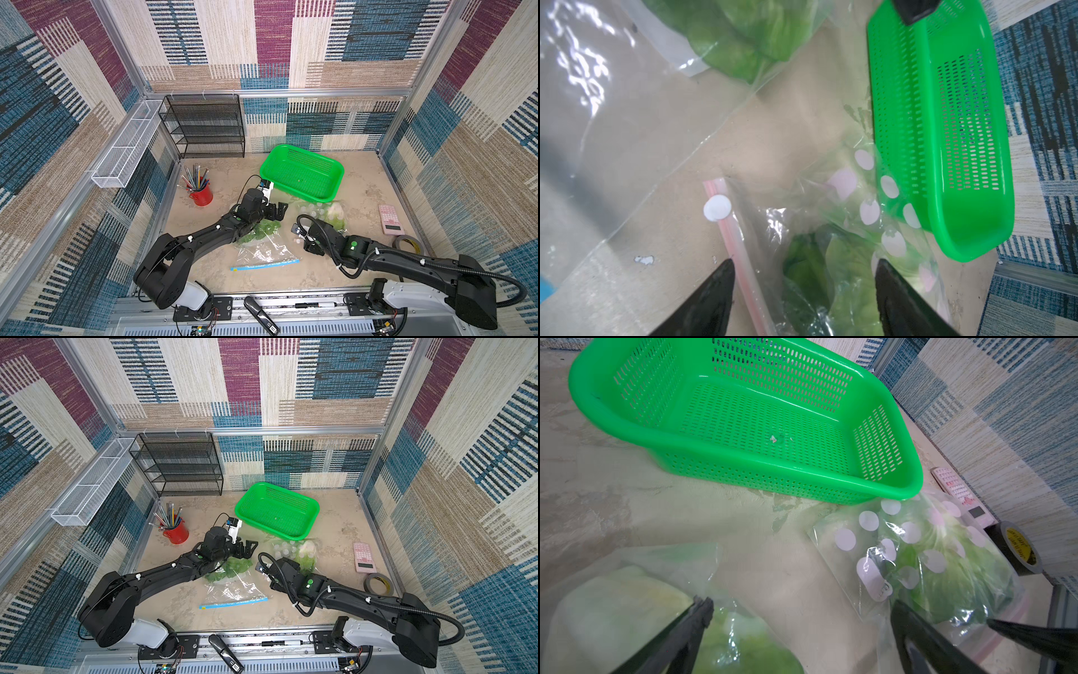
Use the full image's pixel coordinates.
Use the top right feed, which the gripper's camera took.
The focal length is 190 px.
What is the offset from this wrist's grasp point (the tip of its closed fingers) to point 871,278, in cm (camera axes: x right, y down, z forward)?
(5.1, 3.1, 5.2)

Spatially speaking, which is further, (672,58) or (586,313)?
(672,58)

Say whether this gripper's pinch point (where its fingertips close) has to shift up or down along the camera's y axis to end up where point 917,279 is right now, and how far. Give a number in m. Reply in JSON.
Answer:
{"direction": "down", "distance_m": 0.046}

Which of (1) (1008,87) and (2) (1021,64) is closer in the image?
(2) (1021,64)

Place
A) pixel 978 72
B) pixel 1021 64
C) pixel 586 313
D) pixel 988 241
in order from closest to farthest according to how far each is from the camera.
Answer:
pixel 586 313
pixel 988 241
pixel 978 72
pixel 1021 64

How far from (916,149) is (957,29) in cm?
32.0

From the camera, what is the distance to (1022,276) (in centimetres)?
50.8

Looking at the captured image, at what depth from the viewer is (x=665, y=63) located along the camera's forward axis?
6.24 inches

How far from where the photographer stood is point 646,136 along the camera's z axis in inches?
5.79

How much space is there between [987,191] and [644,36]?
1.668 feet

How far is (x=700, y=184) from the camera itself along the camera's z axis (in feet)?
0.54

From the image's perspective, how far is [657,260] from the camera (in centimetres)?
14.3

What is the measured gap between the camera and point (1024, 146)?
42.5 cm

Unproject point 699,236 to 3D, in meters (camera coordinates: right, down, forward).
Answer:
(-0.090, 0.055, 0.160)

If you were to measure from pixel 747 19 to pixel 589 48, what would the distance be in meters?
0.12

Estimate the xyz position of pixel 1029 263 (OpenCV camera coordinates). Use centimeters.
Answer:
(60.1, 24.4, 50.6)

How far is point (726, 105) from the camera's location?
0.18 meters

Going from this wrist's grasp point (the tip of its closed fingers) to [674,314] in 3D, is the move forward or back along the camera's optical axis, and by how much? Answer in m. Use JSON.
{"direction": "back", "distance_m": 0.033}

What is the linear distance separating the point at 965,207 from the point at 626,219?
1.539 feet

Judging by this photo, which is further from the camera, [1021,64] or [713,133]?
[1021,64]

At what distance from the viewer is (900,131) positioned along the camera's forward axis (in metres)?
0.23

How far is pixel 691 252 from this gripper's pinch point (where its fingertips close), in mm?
114

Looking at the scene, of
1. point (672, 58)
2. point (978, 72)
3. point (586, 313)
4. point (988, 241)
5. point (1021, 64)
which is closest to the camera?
point (586, 313)

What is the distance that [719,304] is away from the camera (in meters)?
0.08

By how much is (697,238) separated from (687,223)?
0.047ft

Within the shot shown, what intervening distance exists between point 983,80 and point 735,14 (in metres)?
0.44

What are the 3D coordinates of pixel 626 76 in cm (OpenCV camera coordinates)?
(-13.7, -6.5, 14.4)
